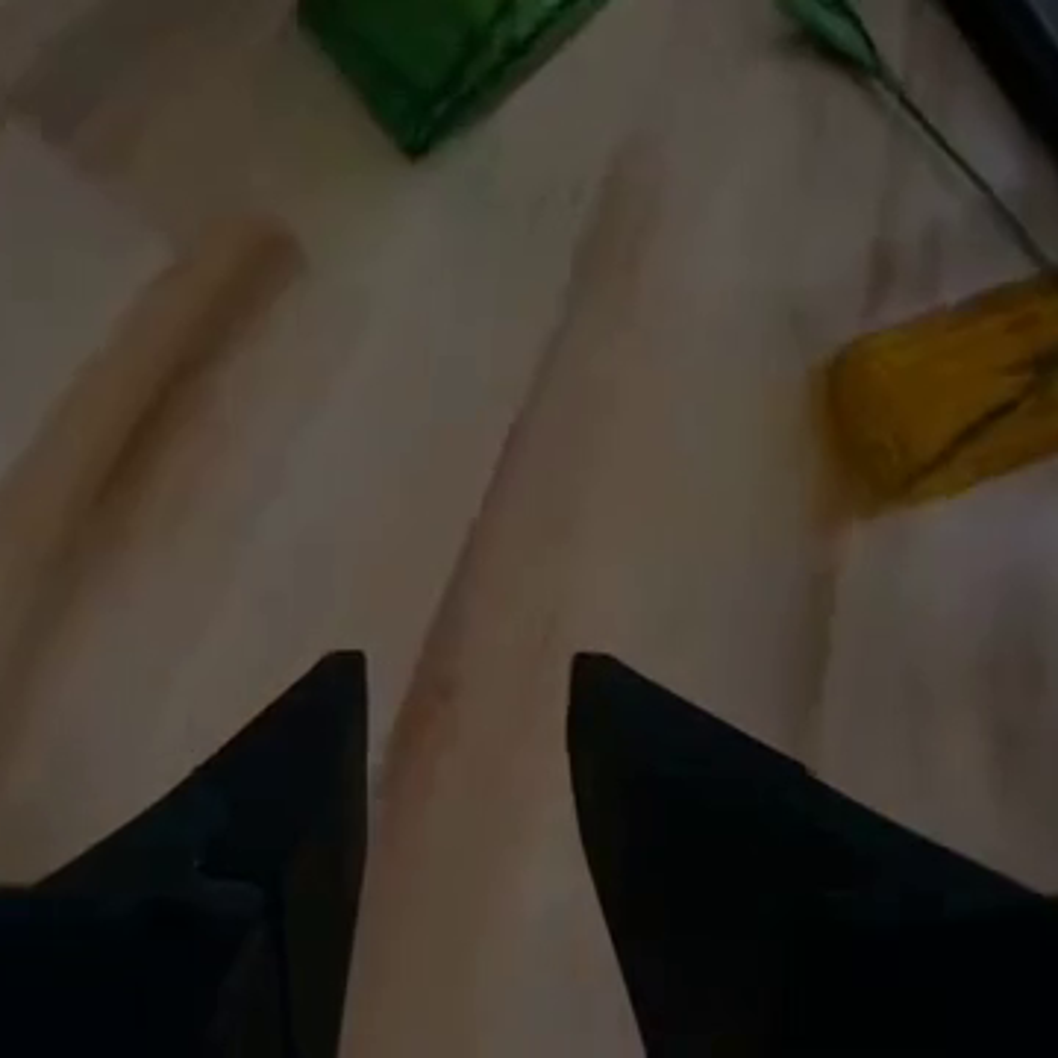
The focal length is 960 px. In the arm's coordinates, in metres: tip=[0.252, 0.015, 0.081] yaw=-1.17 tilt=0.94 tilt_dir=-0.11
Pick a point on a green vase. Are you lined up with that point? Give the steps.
Green vase: pixel (436, 57)
Spot straight below the gripper: (183, 806)
Error right in the image ≈ 0.034 m
Error up in the image ≈ 0.182 m
Image right, in the arm's axes = (cos(yaw), sin(yaw)) = (cos(-1.17), sin(-1.17)) = (0.390, -0.921)
Image up, in the arm's axes = (-sin(yaw), cos(yaw)) = (0.921, 0.390)
Move = error right × image right + error up × image up = 0.034 × (0.390, -0.921) + 0.182 × (0.921, 0.390) = (0.181, 0.040) m
New position = tip + move = (0.252, 0.015) + (0.181, 0.040) = (0.433, 0.055) m
Distance to move = √(0.181² + 0.040²) = 0.185 m
Lined up (within 0.02 m)? 0.185 ≥ 0.02, so no
